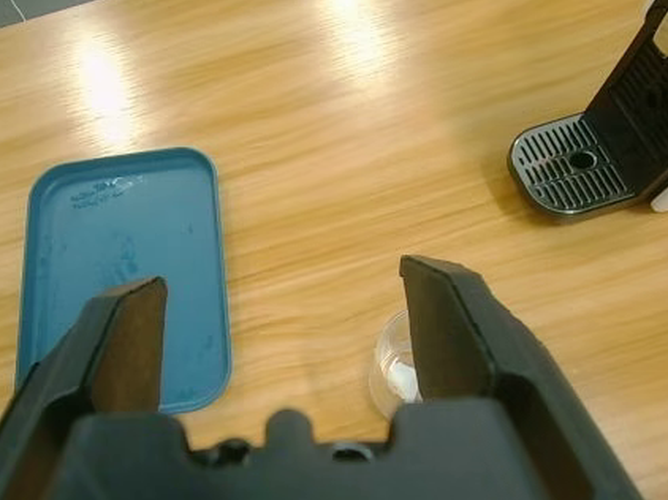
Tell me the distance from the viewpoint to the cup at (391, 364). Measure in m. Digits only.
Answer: 0.355
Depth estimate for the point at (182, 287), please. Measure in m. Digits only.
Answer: 0.378
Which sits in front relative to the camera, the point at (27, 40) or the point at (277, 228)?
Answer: point at (277, 228)
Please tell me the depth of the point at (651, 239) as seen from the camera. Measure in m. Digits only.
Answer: 0.407
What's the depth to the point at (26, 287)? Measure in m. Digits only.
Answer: 0.365
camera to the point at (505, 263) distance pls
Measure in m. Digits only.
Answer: 0.396
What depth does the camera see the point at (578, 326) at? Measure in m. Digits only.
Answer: 0.373
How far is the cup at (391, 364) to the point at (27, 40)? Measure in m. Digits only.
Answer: 0.507
